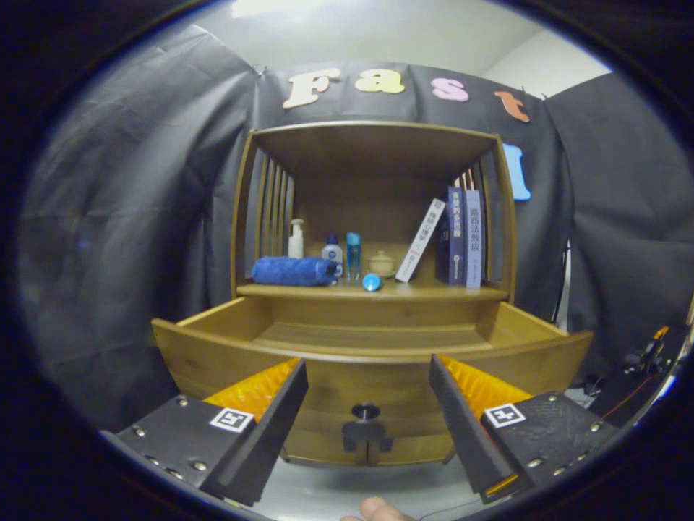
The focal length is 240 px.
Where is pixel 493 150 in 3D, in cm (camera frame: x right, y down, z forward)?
(32.6, -29.9, 41.1)

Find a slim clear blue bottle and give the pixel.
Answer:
(353, 255)

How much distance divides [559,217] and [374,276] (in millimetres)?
1039

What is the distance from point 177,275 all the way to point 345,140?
2.351 feet

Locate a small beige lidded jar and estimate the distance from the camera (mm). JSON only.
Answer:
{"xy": [382, 264], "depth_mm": 640}

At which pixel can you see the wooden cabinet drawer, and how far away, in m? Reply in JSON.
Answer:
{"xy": [365, 340], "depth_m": 0.449}

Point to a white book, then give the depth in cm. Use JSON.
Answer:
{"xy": [420, 240], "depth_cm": 56.7}

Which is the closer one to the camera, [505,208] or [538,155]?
[505,208]

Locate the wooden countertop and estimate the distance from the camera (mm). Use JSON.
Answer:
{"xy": [422, 292], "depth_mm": 425}

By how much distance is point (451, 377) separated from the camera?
103mm

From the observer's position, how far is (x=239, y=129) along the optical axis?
33.06 inches

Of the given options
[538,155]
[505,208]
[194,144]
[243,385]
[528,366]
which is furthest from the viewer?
[538,155]

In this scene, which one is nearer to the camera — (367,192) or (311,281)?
(311,281)

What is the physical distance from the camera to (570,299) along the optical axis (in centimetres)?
78.8

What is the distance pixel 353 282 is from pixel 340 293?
0.15 metres

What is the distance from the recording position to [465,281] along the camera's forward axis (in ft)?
1.59

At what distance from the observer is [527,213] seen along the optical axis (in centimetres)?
76.3

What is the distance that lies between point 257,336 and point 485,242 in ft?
1.83

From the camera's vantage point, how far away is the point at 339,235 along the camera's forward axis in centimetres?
75.9

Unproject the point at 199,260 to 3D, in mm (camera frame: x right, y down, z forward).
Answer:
(-530, -5, 729)

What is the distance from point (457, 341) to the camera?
42.0 cm

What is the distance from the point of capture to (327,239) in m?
0.70

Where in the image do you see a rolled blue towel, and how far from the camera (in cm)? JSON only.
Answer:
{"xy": [293, 271], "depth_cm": 46.3}
